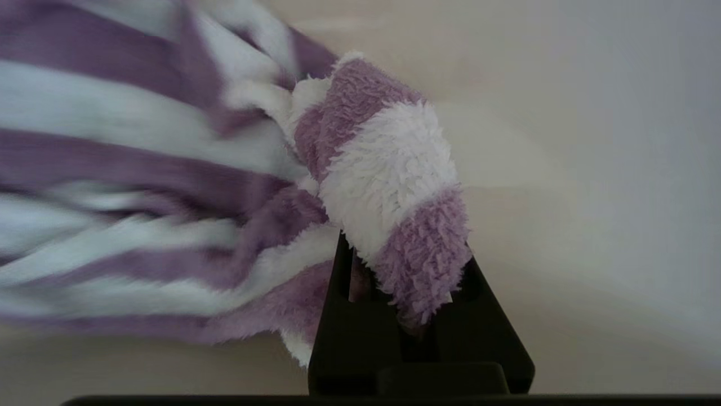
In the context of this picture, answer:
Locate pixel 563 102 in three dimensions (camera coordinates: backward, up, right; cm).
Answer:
(-19.0, 5.5, 10.6)

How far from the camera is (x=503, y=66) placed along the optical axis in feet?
0.646

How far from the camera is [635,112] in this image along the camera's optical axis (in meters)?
0.174

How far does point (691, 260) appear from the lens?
0.545ft

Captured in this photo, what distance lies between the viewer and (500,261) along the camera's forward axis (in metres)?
0.184

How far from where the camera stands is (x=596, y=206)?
0.603ft

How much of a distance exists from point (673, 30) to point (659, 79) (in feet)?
0.067

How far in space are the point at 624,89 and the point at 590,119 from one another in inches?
0.76

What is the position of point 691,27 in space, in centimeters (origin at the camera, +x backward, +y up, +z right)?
(-15.5, 7.7, 14.1)

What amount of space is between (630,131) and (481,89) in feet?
0.244

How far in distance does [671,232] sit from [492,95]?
0.353 ft

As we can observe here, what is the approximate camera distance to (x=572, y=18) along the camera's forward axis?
0.182 meters

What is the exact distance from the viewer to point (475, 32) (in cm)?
19.6

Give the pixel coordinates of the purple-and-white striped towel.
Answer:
(389, 164)

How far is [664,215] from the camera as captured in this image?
0.171 metres
